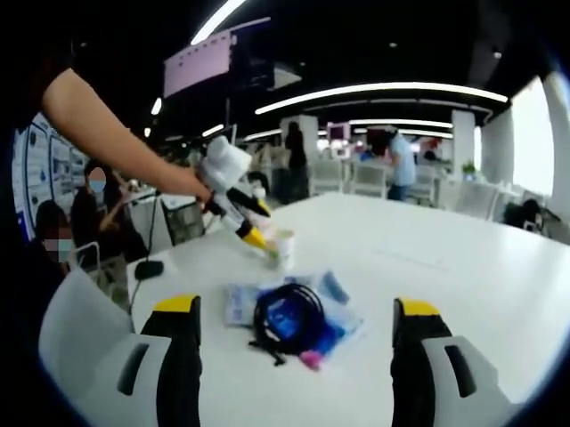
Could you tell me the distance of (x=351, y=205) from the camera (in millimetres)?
926

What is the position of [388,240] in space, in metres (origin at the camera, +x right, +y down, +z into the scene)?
(0.297, 0.074, 0.532)

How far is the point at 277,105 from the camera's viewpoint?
4533 mm

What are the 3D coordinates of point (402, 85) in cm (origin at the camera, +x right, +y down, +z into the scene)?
(207.0, -249.4, 249.0)

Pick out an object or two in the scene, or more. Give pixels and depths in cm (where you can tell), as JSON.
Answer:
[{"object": "cable coil", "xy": [287, 318]}, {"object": "cup", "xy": [283, 246], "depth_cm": 41.7}]

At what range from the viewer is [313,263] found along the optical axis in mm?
449

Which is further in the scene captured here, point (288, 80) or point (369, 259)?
point (288, 80)

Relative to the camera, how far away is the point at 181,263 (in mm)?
457

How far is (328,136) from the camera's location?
350.0 centimetres

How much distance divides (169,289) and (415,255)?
0.63 m

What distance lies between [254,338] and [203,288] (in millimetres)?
181

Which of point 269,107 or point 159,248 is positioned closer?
point 159,248

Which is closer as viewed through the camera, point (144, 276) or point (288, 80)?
point (144, 276)

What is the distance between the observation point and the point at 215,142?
0.821ft

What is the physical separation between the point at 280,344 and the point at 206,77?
87.8 centimetres

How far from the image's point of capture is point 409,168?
2128 mm

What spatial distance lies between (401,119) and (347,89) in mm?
2249

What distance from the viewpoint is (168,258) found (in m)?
0.48
